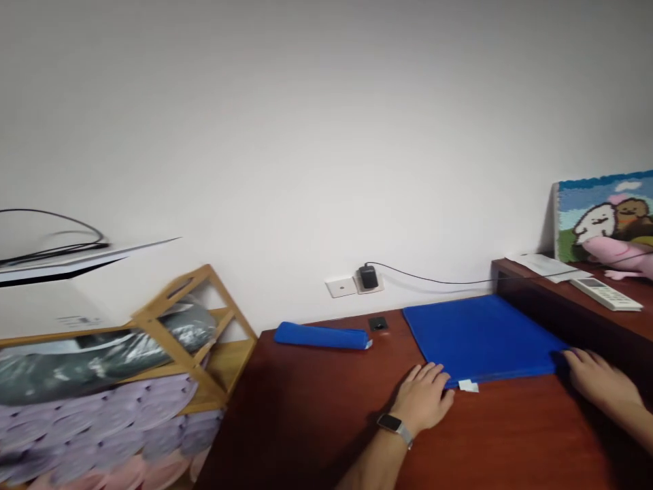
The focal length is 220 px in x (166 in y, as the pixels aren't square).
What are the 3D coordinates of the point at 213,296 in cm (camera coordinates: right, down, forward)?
(-34.0, 20.9, 72.8)

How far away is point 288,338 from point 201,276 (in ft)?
1.12

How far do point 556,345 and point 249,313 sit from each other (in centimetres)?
130.2

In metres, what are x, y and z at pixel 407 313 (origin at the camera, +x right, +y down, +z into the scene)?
(0.269, 0.297, 0.693)

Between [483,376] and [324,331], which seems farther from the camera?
[324,331]

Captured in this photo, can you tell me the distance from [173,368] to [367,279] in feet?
1.58

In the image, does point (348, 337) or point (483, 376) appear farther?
point (348, 337)

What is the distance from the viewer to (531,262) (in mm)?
585

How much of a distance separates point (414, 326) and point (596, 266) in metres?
0.55

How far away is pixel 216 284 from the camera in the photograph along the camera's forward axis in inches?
25.31

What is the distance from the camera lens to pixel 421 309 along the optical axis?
2.287 feet

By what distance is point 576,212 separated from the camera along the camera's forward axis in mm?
514

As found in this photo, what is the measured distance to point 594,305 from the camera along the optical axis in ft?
1.25

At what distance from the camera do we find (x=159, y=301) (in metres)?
0.47

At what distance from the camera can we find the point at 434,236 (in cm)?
118.8

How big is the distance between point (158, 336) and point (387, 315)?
1.948 ft

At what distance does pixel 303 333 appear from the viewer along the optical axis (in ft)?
2.22

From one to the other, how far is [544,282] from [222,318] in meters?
0.86

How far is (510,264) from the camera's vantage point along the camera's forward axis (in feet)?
1.98

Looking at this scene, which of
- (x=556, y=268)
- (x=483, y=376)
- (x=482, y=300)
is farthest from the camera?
(x=482, y=300)

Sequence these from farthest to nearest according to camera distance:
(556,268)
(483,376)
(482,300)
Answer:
(482,300) > (556,268) > (483,376)

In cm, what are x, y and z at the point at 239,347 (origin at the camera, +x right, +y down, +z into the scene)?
(-26.3, 42.0, 72.5)
